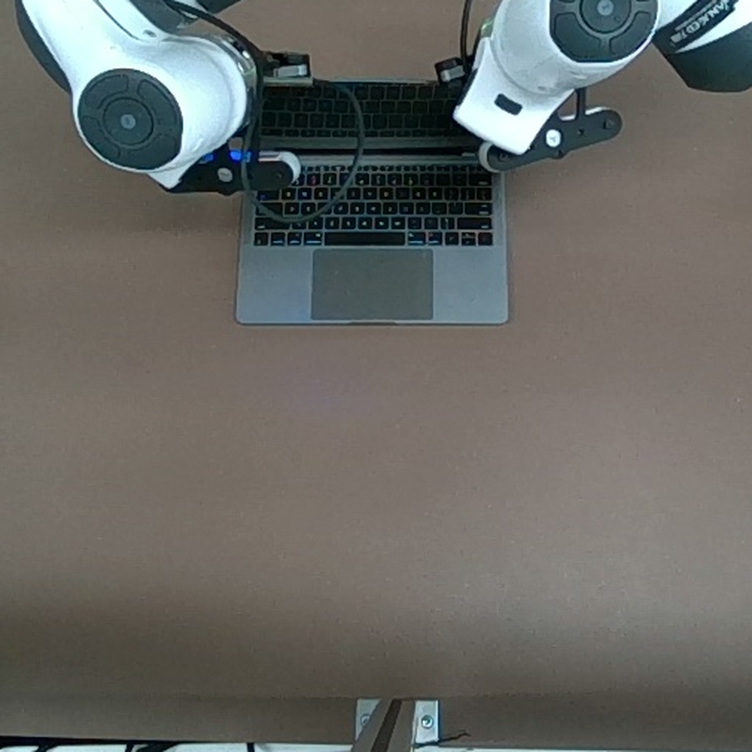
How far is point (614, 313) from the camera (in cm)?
109.7
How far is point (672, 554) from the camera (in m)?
1.012
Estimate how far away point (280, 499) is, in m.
1.031
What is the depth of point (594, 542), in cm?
101.6
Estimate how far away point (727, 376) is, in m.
1.070
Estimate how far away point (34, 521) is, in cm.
102.0
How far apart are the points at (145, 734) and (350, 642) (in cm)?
21.8
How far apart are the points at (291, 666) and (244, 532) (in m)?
0.142
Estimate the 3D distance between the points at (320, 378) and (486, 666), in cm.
34.4
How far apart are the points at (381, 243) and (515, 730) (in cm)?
52.8
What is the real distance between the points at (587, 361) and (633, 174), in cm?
23.6
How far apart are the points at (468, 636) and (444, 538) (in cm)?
10.0
